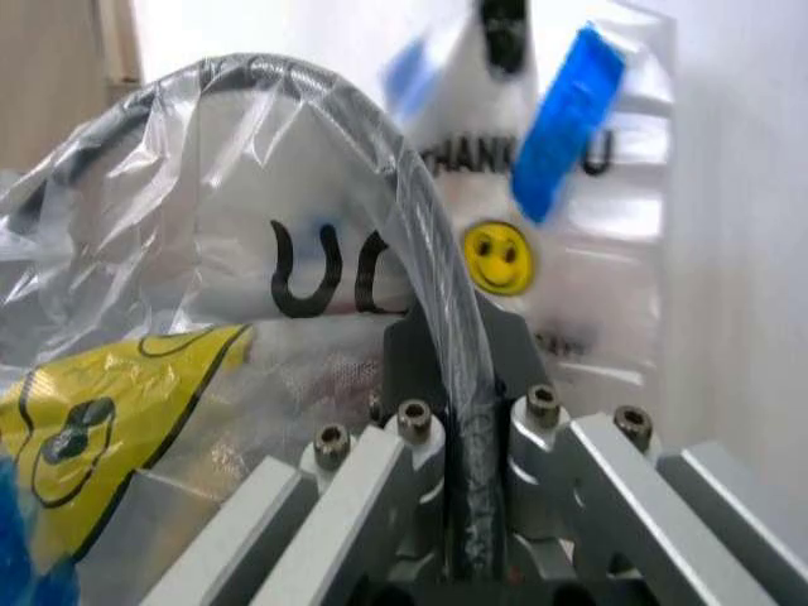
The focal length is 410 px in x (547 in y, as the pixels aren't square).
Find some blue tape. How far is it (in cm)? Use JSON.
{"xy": [582, 94], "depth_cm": 34.6}
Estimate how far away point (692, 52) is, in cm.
34.8
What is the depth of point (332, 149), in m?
0.121
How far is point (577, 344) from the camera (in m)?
0.394
